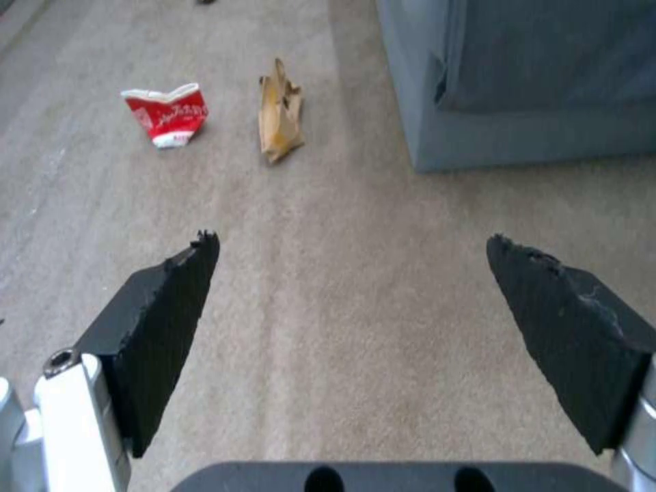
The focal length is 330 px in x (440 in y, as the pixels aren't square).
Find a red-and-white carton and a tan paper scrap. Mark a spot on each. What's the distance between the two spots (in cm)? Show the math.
Red-and-white carton: at (166, 114), depth ≈ 67.0 cm
Tan paper scrap: at (278, 112), depth ≈ 61.4 cm
Difference in the image plane ≈ 23.6 cm
Depth difference = 67.0 - 61.4 = 5.6 cm
Straight-line distance = √(difference in the image plane² + depth difference²) = √(23.6² + 5.6²) = 24.3 cm
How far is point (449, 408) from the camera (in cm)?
39.5
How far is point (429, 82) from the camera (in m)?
0.471
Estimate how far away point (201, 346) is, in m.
0.460
